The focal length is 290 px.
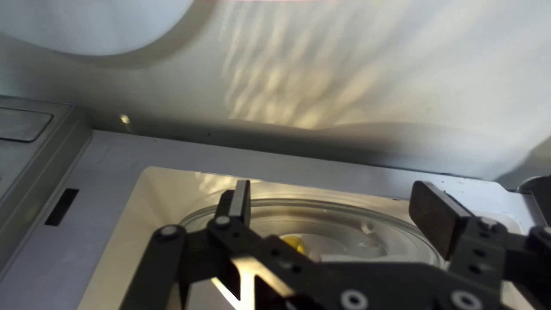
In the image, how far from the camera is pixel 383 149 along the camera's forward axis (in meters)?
0.242

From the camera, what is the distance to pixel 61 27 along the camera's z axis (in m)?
0.170

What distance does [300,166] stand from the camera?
0.767 ft

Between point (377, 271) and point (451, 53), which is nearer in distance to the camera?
point (377, 271)

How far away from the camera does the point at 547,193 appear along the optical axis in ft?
0.678

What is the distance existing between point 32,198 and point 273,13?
189 millimetres

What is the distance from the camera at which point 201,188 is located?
0.796 feet

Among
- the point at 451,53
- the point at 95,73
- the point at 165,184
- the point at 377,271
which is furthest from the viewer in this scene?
the point at 165,184

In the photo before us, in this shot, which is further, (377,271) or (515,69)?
(515,69)

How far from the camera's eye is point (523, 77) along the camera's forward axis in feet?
0.575

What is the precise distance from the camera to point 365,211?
21.5 cm

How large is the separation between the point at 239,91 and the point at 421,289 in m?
0.167

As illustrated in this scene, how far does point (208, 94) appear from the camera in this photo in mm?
216

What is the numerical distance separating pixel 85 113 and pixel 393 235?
27.2 centimetres

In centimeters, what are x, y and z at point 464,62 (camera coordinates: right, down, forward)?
(11.3, -5.4, 17.2)

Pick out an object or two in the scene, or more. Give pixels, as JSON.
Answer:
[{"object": "glass turntable", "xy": [361, 226]}]

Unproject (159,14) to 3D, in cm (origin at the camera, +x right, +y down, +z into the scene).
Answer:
(-5.9, -7.4, 15.6)

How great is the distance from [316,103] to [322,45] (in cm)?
4.7
